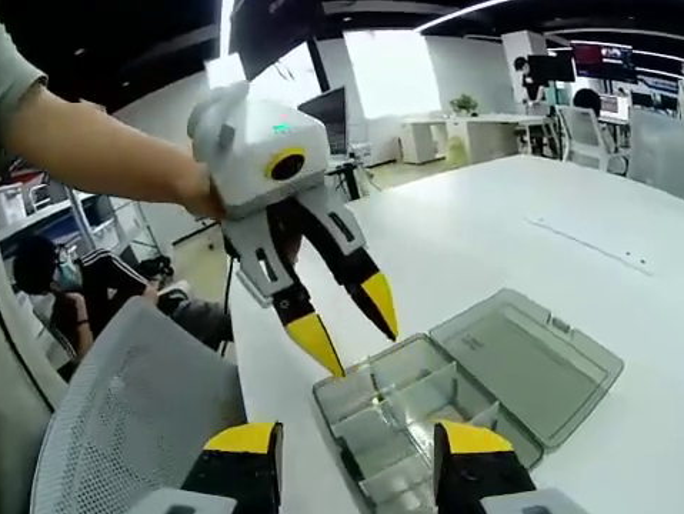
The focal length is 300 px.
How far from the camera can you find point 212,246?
3600mm

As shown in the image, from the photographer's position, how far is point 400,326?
35.3 cm

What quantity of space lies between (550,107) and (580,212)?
12.379 ft

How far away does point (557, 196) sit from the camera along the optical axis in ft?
1.984

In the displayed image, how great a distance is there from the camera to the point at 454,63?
4393 mm

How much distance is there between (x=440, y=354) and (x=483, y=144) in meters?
3.979

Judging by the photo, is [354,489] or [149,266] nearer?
[354,489]

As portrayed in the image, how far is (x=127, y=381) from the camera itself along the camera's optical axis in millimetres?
218

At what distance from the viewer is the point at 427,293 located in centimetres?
39.8

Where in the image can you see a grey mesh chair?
(117, 443)

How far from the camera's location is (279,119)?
0.522 feet

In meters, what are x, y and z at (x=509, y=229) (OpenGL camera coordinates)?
(0.312, 0.059, -0.504)

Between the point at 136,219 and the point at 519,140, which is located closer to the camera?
the point at 136,219

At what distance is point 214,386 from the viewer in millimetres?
314

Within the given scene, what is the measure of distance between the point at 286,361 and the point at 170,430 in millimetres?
164

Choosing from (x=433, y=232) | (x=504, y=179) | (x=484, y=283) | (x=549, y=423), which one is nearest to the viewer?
(x=549, y=423)

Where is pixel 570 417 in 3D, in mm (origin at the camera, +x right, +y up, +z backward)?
(175, -116, -155)

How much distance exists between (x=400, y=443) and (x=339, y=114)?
2.872ft
